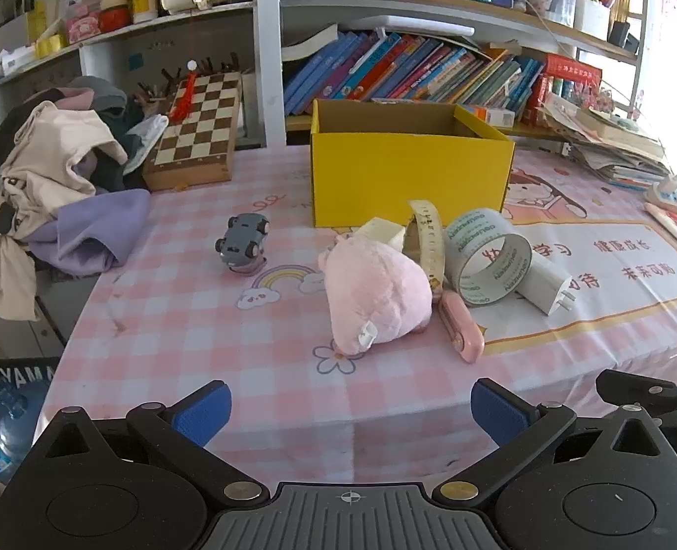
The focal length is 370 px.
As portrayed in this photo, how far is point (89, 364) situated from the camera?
27.5cm

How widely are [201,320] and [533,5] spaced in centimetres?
88.5

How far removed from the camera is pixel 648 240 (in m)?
0.453

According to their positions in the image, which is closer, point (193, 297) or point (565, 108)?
point (193, 297)

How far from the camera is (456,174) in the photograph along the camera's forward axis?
405mm

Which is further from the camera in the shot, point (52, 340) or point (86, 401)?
point (52, 340)

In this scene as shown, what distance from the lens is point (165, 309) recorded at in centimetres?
33.3

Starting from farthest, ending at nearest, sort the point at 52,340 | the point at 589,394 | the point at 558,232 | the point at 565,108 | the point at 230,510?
the point at 52,340 > the point at 565,108 > the point at 558,232 > the point at 589,394 > the point at 230,510

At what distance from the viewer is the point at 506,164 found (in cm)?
39.9

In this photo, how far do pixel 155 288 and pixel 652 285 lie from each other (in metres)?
0.612

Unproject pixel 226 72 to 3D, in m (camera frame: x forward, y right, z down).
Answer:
(0.652, -0.231, -0.417)

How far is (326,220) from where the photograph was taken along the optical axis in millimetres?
440

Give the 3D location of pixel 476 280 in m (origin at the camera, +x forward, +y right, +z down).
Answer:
(0.359, 0.141, 0.005)

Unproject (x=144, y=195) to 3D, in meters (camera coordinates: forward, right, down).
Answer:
(0.431, -0.256, -0.107)

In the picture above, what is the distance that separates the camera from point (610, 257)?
0.405 meters

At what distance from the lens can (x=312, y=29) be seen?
2.576ft

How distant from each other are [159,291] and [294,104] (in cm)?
55.0

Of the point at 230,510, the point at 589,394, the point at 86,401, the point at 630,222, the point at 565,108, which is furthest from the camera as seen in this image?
the point at 565,108

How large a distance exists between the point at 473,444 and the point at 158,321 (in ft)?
1.033

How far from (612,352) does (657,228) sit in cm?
42.6

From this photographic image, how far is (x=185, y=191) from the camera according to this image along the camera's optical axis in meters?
0.549

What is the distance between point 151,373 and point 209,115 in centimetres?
48.4

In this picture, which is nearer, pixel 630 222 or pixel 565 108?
pixel 630 222
